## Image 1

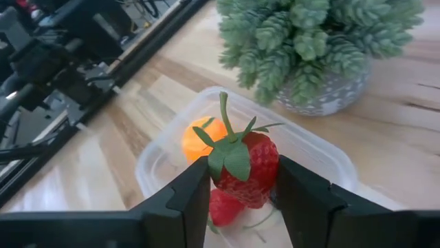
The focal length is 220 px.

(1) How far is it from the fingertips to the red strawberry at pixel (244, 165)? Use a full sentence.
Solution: The distance from the fingertips to the red strawberry at pixel (244, 165) is 2.1 centimetres.
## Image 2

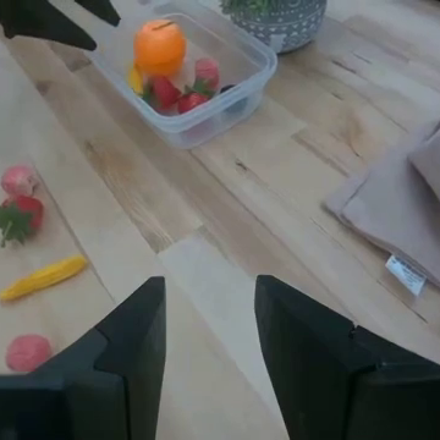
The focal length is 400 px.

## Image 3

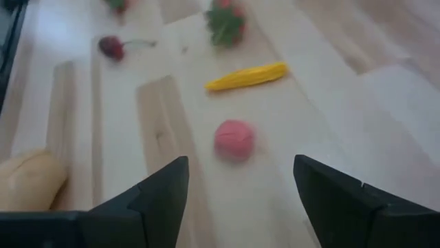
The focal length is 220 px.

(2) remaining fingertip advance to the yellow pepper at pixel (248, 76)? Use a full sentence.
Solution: In the pointing direction, the distance still to close between the jaws and the yellow pepper at pixel (248, 76) is 8.7 centimetres.
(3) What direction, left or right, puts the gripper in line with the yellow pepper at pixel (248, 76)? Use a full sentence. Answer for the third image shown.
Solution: To bring the tool in line with the yellow pepper at pixel (248, 76), nudge it right.
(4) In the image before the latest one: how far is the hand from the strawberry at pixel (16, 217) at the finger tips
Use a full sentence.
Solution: Measured at the fingertips, my distance to the strawberry at pixel (16, 217) is 24.0 centimetres.
